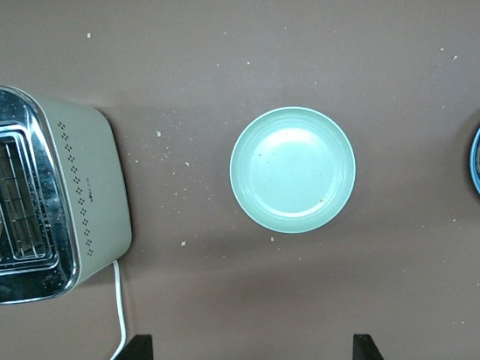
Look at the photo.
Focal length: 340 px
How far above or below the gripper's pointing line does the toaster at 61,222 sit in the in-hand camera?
Up 3.2 centimeters.

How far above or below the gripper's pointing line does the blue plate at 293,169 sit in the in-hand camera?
Up 9.8 centimeters.

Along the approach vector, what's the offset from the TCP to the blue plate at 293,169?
39.7 centimeters.

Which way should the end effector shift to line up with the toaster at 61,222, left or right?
Left.

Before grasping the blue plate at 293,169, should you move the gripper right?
Yep.

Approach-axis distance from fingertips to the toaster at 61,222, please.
22.5 centimeters.

